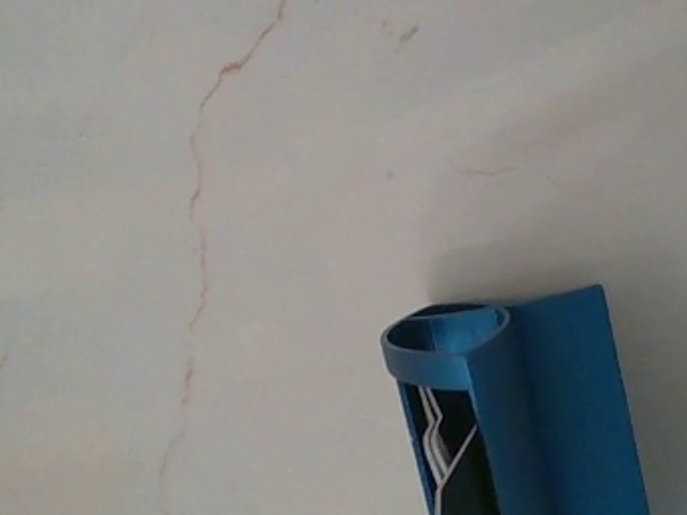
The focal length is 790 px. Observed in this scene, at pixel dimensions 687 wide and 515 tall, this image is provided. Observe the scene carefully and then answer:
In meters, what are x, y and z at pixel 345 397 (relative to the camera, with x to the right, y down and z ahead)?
(0.001, 0.037, 0.207)

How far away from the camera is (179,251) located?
244mm

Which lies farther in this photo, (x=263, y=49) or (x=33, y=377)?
(x=33, y=377)

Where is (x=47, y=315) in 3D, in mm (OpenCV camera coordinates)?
(-111, 22, 309)

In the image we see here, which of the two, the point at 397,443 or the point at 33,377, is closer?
the point at 397,443

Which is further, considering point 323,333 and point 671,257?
point 323,333

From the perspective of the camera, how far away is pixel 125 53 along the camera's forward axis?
0.795 ft

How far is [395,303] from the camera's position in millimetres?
189

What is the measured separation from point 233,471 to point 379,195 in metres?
0.111

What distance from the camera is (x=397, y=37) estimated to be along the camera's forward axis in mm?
174

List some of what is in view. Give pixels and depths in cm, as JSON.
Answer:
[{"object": "dark credit card", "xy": [469, 479], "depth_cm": 13.4}]

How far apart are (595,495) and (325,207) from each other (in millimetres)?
95

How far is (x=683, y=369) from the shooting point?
143mm

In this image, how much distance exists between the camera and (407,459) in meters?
0.197

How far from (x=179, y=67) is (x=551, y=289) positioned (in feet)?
0.412

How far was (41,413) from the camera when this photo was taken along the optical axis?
0.329m

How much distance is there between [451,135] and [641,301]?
54 millimetres

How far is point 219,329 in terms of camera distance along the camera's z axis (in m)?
0.239
